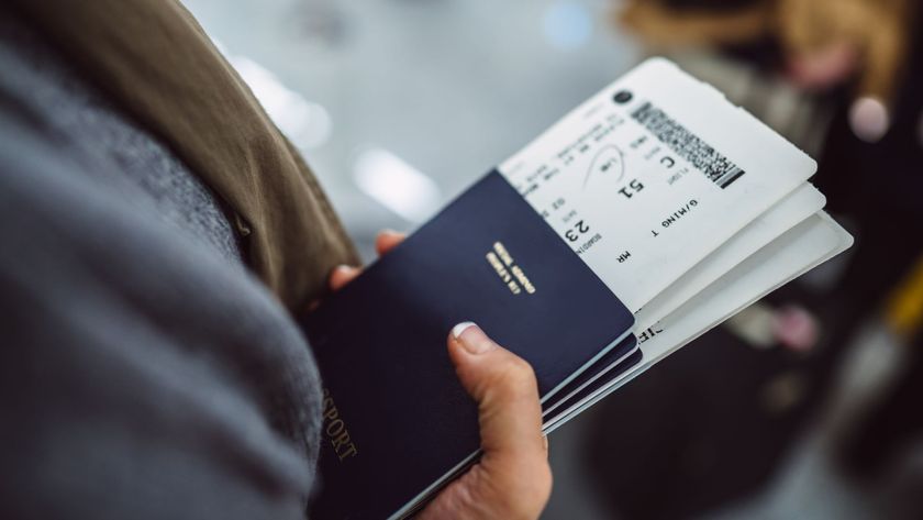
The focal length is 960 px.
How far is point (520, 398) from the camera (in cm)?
26.0
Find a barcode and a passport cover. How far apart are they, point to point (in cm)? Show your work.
Barcode: pixel (688, 145), depth ≈ 28.4 cm
Passport cover: pixel (408, 345), depth ≈ 28.9 cm
Difference in the image plane ≈ 10.2 cm
Depth difference = 28.9 - 28.4 = 0.5 cm
Distance = √(difference in the image plane² + depth difference²) = √(10.2² + 0.5²) = 10.2 cm
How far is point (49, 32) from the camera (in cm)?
20.7
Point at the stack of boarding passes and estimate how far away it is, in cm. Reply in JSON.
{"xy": [673, 213], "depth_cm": 27.2}
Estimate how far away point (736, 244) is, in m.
0.27
